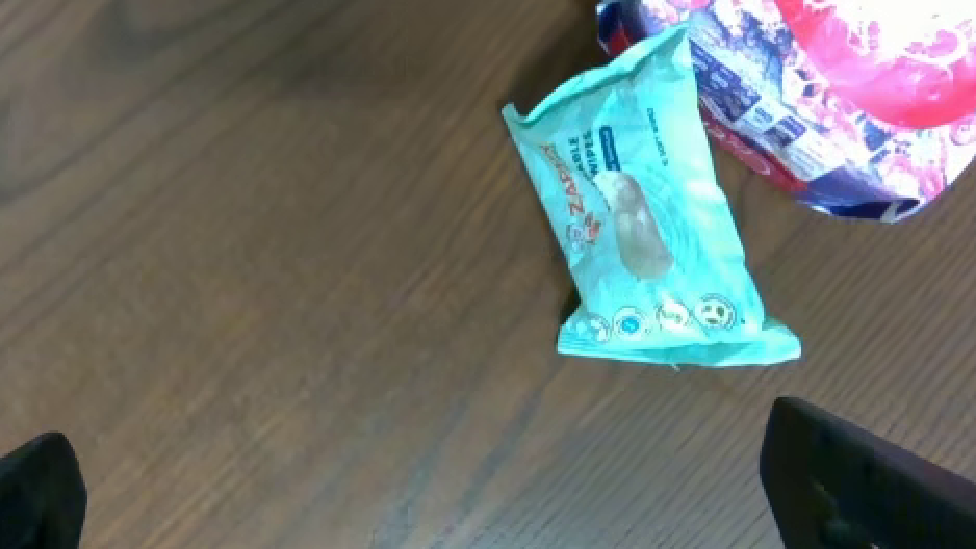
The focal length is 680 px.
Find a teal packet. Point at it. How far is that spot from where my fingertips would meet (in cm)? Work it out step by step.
Where the fingertips would meet: pixel (400, 477), depth ≈ 9.5 cm
Teal packet: pixel (612, 142), depth ≈ 25.1 cm
Ahead = object depth - fingertip depth = 25.1 - 9.5 = 15.6 cm
Right of the fingertips ≈ 7.9 cm
Down from the fingertips ≈ -6.7 cm
Total distance = √(ahead² + right² + down²) = √(15.6² + 7.9² + (-6.7)²) = 18.7 cm
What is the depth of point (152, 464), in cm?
29.4
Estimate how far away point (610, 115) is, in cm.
25.2
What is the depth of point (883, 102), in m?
0.223
